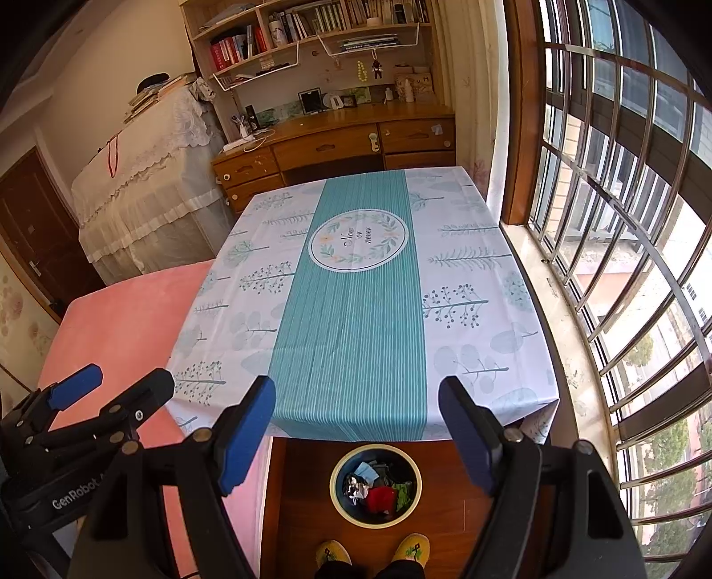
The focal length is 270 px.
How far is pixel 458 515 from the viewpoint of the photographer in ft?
2.18

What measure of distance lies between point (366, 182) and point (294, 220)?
226 mm

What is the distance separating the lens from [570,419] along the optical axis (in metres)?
0.53

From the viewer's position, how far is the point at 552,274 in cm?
80.2

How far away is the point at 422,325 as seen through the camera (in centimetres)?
38.9

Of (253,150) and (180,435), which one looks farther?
(253,150)

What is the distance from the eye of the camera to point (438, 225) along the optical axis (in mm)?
522

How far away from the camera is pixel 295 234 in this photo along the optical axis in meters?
0.59

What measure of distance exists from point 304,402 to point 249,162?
120.4 centimetres

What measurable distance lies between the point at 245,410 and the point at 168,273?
3.474 feet

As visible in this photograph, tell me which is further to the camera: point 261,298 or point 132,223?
point 132,223

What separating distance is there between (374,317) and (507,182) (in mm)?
877

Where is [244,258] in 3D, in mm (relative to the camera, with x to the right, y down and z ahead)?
(-255, -109, 577)

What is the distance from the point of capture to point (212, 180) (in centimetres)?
122.1

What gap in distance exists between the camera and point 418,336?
0.38 meters

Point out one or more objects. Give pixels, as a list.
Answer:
- barred window (622, 267)

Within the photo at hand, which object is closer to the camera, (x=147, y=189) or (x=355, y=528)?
(x=355, y=528)

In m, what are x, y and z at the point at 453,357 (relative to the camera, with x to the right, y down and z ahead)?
(0.131, 0.068, 0.348)
